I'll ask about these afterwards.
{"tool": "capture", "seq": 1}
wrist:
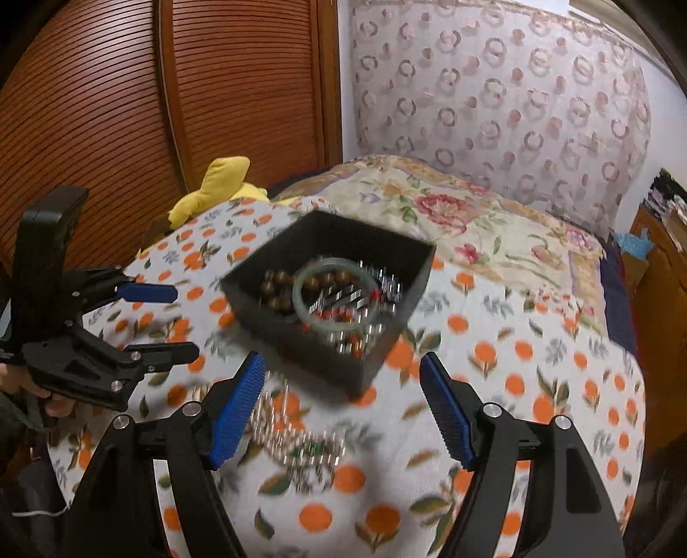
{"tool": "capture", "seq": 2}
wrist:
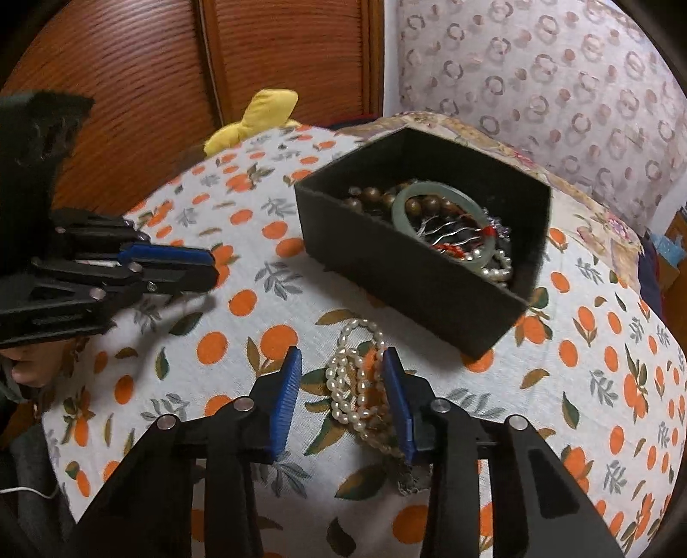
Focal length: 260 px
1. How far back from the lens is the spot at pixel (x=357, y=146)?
28.8 cm.
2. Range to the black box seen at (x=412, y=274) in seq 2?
11.9 cm.
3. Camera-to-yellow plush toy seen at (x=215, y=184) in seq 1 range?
53.0 cm.
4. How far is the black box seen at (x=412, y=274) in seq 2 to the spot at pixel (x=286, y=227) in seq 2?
11.8 cm.
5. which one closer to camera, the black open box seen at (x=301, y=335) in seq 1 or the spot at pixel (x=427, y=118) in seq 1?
The black open box seen at (x=301, y=335) in seq 1.
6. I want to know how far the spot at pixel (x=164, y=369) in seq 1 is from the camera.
14.1 cm.
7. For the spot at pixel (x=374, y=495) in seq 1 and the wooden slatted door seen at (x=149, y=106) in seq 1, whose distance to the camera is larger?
The wooden slatted door seen at (x=149, y=106) in seq 1.
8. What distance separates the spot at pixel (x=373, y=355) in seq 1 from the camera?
15.2 cm.
